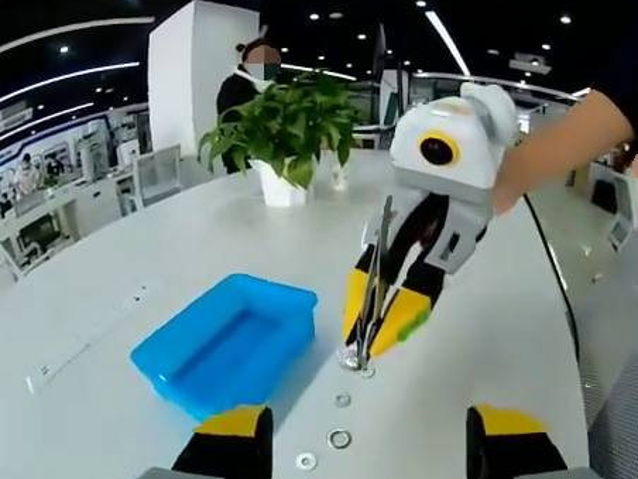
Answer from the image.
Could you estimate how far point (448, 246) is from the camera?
~7.2 inches
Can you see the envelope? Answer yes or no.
no
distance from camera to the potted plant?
~24.6 inches
